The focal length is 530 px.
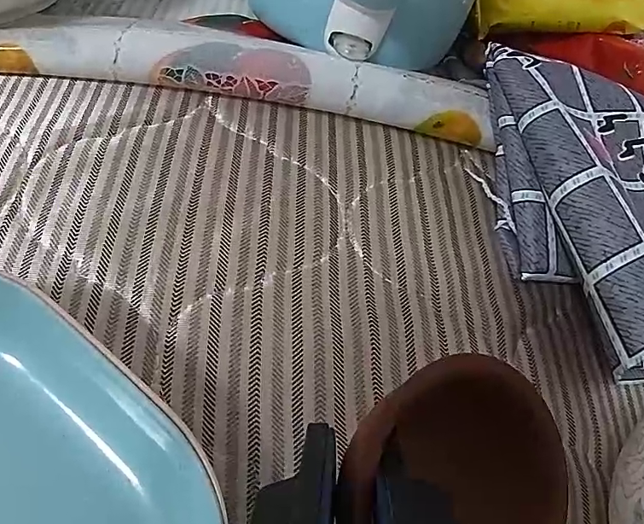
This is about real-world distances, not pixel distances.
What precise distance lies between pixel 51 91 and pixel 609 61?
1.172 feet

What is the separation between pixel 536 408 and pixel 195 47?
22.5 centimetres

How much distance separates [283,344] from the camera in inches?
7.77

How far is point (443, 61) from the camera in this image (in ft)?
1.11

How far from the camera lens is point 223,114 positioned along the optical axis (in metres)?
0.26

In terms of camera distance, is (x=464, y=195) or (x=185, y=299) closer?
(x=185, y=299)

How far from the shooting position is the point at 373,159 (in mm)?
272

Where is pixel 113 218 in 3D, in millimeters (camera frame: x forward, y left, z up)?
(207, 88, 19)

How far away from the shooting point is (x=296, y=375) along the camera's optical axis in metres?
0.19

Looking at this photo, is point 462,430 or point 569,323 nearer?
point 462,430

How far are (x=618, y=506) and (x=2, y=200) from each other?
28.5 cm

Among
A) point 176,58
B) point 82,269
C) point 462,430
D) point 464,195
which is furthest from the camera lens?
point 464,195

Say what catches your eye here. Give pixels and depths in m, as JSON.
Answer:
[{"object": "brown saucer", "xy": [469, 465], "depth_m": 0.124}, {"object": "striped cloth", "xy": [188, 192], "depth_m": 0.226}]

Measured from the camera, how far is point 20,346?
0.14 m

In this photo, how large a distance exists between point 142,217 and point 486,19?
0.874ft

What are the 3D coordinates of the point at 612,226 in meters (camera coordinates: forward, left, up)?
(0.213, -0.132, 0.018)

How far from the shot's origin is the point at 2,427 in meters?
0.14

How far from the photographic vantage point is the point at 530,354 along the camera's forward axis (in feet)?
0.75
